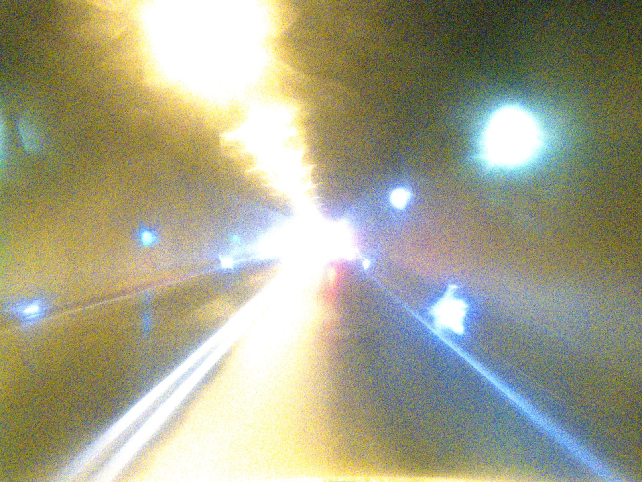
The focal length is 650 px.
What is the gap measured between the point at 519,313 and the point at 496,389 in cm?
472

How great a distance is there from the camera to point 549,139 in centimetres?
1036

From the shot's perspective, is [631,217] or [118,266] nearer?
[631,217]

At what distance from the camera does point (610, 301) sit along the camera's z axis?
8146 millimetres

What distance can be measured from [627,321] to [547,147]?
160 inches

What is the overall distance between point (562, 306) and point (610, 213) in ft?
5.73

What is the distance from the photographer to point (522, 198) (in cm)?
1211

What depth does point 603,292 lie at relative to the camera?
330 inches

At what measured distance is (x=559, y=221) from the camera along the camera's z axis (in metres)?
9.95

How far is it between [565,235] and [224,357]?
535cm

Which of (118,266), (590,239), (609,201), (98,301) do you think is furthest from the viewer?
(118,266)

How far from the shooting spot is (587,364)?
24.7ft

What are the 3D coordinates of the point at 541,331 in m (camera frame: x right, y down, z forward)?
(3.35, 1.31, 9.73)

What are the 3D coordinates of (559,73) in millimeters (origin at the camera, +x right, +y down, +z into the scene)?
(3517, -2352, 9454)

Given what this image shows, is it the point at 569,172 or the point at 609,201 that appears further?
the point at 569,172

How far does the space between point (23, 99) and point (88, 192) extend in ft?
16.9

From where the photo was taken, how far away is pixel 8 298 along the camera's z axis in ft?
43.7

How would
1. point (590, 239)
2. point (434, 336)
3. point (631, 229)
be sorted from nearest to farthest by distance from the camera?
point (631, 229) < point (590, 239) < point (434, 336)

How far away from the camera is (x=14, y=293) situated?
1404 cm

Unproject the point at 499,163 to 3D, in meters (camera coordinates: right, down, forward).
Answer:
(3.38, -1.39, 12.15)

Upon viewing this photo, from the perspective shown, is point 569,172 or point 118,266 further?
point 118,266

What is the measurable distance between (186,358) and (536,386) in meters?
4.05

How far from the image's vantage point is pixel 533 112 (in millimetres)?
10738
